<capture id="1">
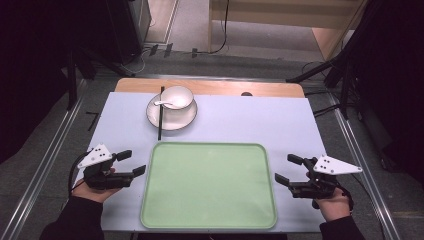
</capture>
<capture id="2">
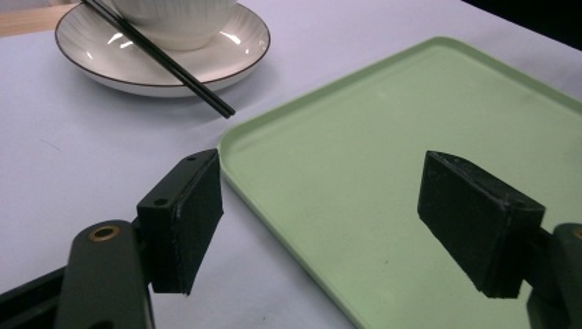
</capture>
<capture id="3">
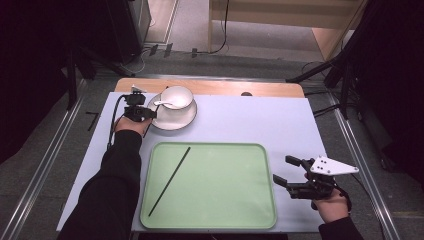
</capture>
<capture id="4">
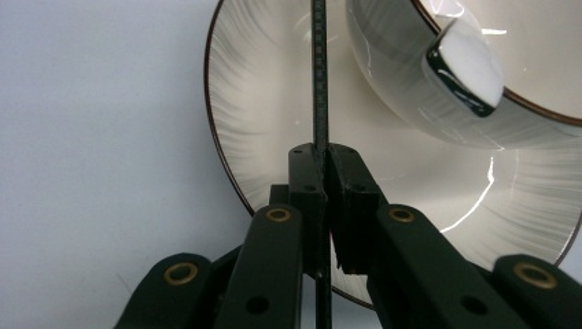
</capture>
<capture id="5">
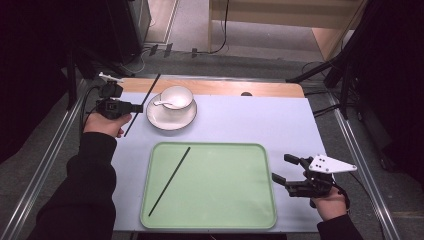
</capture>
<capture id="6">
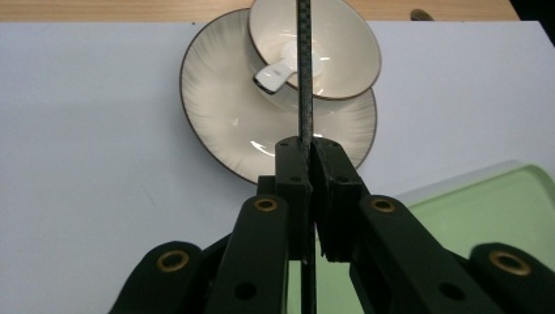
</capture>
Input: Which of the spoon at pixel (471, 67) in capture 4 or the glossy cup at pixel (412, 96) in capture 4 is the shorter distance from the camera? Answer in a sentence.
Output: The spoon at pixel (471, 67) in capture 4 and the glossy cup at pixel (412, 96) in capture 4 differ in depth, and the closer of them is the spoon.
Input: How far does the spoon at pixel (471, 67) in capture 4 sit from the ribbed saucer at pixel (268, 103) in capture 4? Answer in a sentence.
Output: The distance separating the ribbed saucer at pixel (268, 103) in capture 4 and the spoon at pixel (471, 67) in capture 4 is roughly 4 inches.
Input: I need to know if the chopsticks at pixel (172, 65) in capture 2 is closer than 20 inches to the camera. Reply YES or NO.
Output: YES
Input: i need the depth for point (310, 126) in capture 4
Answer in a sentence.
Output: The z-distance from the camera to point (310, 126) in capture 4 is 5 inches.
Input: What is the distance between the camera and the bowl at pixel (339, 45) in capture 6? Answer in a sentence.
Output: The picture puts the bowl at pixel (339, 45) in capture 6 at a depth of 10 inches.
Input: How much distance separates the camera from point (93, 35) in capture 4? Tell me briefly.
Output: The camera depth at point (93, 35) in capture 4 is 5 inches.
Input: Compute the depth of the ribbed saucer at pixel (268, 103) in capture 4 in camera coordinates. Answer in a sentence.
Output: The estimated depth of the ribbed saucer at pixel (268, 103) in capture 4 from the camera is 5 inches.
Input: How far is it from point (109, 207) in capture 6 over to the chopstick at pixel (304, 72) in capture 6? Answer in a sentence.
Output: The distance separating point (109, 207) in capture 6 and the chopstick at pixel (304, 72) in capture 6 is roughly 7 inches.
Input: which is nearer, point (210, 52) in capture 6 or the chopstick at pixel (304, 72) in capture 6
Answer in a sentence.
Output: Depth-wise, of point (210, 52) in capture 6 and the chopstick at pixel (304, 72) in capture 6, the nearer is the chopstick at pixel (304, 72) in capture 6.
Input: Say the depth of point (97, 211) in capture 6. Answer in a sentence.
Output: Point (97, 211) in capture 6 has a depth from the camera of 8 inches.
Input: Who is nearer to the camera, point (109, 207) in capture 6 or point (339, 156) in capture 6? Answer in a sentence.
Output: Of point (109, 207) in capture 6 and point (339, 156) in capture 6, nearest the camera position is point (339, 156) in capture 6.
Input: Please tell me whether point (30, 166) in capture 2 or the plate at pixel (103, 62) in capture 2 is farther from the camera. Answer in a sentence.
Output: Of point (30, 166) in capture 2 and the plate at pixel (103, 62) in capture 2, the one with the larger depth is the plate at pixel (103, 62) in capture 2.
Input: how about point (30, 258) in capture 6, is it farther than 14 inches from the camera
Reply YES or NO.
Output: NO
